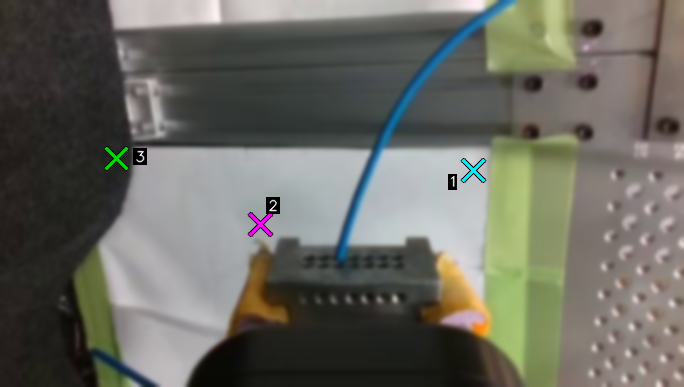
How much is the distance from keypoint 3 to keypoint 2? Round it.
Around 13 cm.

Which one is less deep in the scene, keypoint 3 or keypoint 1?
The closer one is keypoint 1.

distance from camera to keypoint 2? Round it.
41 cm, roughly.

